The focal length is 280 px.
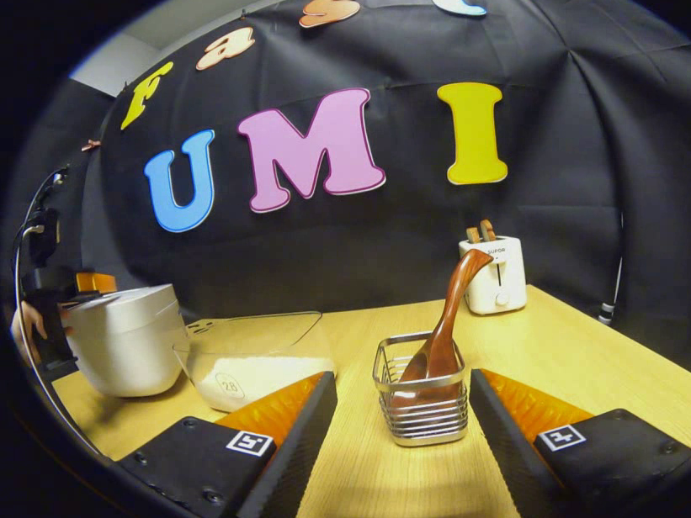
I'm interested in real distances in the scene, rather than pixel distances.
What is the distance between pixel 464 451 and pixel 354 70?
0.856m

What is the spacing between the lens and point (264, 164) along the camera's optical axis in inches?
25.49

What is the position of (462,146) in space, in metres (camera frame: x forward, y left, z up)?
(0.555, -0.270, 0.311)

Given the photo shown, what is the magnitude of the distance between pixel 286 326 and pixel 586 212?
881 mm

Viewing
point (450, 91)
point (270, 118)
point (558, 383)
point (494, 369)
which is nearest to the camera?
point (558, 383)

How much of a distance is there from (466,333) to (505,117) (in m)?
0.599

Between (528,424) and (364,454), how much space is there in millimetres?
211

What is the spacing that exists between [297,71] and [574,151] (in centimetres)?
77.4

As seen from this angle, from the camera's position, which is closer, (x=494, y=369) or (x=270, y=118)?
(x=494, y=369)

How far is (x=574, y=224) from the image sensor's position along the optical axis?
50.2 cm

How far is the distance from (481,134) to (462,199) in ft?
0.649

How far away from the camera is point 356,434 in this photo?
24.2 cm

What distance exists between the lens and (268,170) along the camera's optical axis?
25.63 inches

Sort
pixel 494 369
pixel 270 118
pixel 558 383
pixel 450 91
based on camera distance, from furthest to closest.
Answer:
pixel 270 118, pixel 450 91, pixel 494 369, pixel 558 383

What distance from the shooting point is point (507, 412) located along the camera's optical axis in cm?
8.0

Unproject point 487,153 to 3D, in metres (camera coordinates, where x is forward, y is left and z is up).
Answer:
(0.546, -0.335, 0.297)

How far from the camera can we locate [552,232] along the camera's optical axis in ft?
1.766

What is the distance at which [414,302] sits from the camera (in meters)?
0.728

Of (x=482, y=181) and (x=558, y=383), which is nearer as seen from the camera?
(x=558, y=383)

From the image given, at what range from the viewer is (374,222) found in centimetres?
67.0

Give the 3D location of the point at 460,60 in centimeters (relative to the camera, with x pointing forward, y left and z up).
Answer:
(47.6, -26.6, 59.7)

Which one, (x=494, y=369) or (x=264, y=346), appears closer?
(x=494, y=369)

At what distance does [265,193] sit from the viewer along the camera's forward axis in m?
0.672
